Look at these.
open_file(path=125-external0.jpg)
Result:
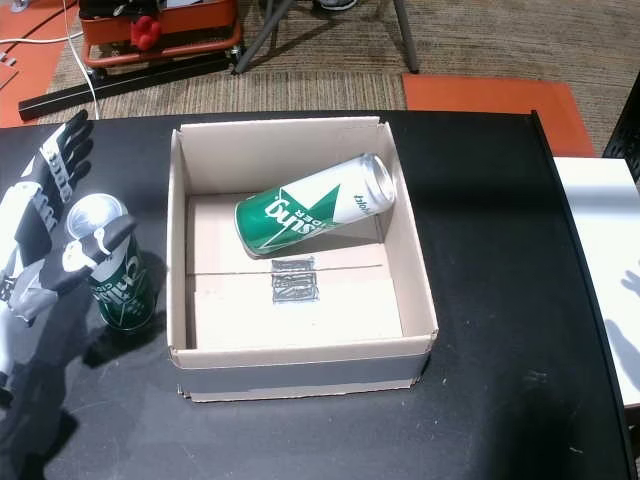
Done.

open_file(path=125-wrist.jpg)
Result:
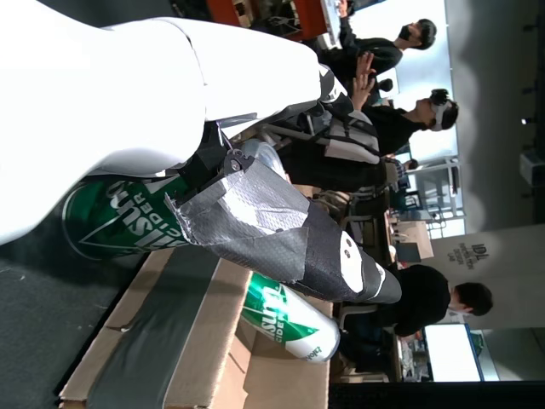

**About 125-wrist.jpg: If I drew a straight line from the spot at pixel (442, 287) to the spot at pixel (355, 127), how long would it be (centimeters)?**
They're about 118.2 cm apart.

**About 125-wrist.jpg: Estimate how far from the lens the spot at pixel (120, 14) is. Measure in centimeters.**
30.4 cm from the camera.

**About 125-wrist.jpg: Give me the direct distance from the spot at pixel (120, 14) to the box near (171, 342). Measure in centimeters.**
Best guess: 28.8 cm.

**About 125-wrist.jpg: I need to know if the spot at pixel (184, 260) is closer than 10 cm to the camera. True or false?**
false

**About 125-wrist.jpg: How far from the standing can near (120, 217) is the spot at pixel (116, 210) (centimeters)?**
approx 0.5 cm

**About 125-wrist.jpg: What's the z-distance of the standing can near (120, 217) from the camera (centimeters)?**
Around 19.2 cm.

